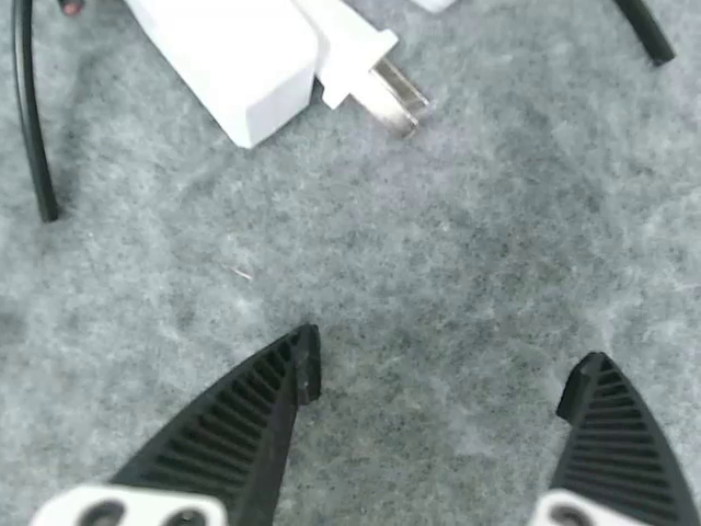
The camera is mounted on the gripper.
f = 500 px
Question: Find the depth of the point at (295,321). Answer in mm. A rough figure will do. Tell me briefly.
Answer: From the lens, the point at (295,321) is about 122 millimeters away.

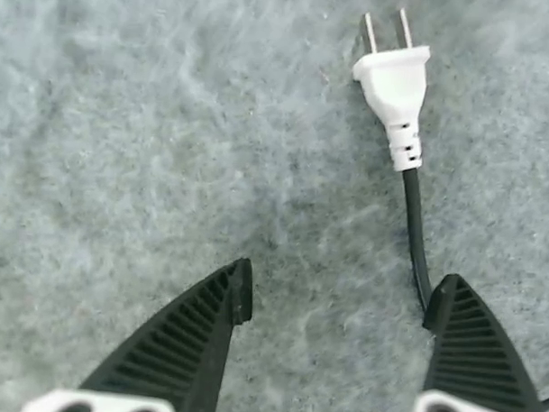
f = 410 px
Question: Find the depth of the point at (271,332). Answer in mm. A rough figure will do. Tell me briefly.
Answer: From the lens, the point at (271,332) is about 144 millimeters away.

